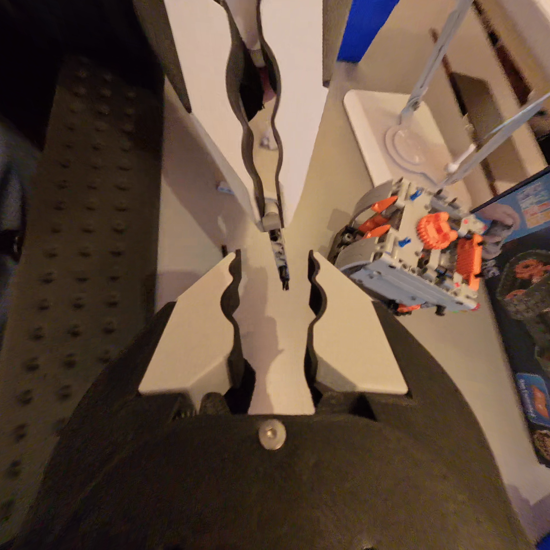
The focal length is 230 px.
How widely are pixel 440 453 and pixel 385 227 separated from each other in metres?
0.162

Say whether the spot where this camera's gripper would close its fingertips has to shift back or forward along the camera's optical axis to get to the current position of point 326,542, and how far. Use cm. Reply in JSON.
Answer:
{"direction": "back", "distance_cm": 11.6}

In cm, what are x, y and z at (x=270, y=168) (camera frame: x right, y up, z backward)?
(-0.6, 13.4, -29.0)

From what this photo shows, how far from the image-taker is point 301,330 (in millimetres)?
242

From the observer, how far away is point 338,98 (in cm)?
35.7

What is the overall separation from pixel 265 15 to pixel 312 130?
0.045 m

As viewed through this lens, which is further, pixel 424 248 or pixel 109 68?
pixel 109 68

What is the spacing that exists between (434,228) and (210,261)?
204 mm

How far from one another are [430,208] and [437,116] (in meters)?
0.337

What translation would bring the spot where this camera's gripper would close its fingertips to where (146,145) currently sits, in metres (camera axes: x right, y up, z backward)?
(-0.133, 0.119, -0.086)

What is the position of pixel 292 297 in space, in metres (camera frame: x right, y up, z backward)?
(0.019, -0.024, -0.250)

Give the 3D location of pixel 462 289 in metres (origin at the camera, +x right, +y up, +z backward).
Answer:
(0.148, -0.012, -0.183)

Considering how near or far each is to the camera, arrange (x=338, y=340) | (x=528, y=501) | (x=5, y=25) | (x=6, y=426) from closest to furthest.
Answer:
(x=338, y=340), (x=6, y=426), (x=5, y=25), (x=528, y=501)

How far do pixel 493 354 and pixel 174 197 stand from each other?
42.8cm

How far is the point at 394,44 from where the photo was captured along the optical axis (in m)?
0.434

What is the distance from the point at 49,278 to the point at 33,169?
0.123 m

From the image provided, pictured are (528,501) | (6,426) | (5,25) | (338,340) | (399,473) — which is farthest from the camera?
(528,501)

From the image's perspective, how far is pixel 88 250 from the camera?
0.640 ft

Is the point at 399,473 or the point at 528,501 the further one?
the point at 528,501

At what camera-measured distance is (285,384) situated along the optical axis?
0.729ft

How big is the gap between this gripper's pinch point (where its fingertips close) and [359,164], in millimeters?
256

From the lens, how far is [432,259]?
0.604 ft

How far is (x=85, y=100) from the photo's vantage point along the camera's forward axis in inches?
9.15

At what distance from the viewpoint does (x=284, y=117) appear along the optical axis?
0.104 meters

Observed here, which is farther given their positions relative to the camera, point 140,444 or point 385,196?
point 385,196

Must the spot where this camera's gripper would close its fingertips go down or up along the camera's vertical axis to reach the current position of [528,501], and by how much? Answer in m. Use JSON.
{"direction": "down", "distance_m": 0.258}

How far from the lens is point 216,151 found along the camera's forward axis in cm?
11.3
